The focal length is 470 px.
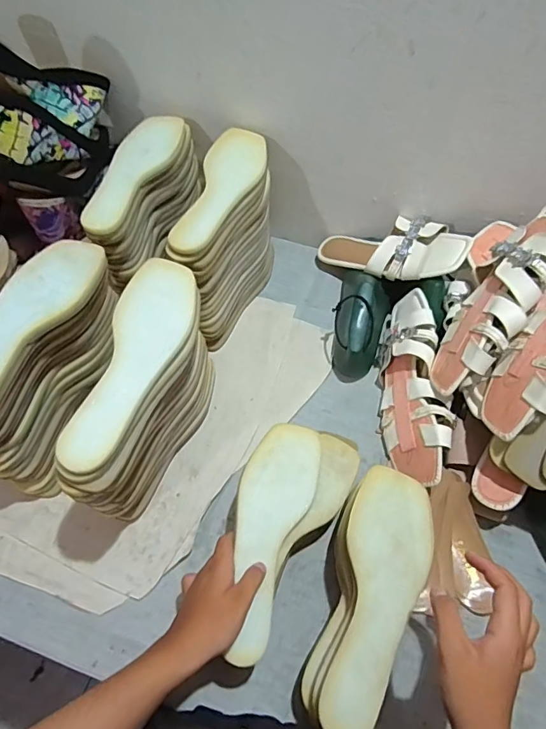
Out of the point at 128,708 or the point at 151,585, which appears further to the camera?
the point at 151,585

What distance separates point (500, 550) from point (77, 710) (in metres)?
0.478

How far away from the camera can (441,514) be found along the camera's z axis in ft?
1.894

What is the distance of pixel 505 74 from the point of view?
50.6cm

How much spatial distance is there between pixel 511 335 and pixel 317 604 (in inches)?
14.94

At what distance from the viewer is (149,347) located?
1.512ft

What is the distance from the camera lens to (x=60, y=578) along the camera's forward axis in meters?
0.551

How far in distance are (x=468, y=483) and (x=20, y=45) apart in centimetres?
88.2

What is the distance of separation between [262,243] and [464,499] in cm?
45.5

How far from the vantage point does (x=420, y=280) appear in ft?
2.178

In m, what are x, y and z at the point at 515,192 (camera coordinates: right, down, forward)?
(0.324, -0.230, 0.626)

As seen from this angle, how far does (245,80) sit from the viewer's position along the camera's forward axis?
24.04 inches

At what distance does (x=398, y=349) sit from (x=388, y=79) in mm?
328

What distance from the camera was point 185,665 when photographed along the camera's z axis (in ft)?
1.293

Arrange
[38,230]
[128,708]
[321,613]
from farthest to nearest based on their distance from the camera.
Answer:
[38,230], [321,613], [128,708]

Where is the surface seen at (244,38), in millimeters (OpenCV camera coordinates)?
(-35, -394, 567)

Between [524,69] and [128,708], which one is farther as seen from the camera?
[524,69]

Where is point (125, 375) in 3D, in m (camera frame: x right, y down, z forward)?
(-0.142, 0.011, 0.451)

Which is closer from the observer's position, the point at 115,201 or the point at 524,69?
the point at 524,69

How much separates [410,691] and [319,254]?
23.92 inches

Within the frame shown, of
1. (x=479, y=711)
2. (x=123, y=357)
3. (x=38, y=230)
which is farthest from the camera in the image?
(x=38, y=230)

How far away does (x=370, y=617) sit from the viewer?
43.7 cm

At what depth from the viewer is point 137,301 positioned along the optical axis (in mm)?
483
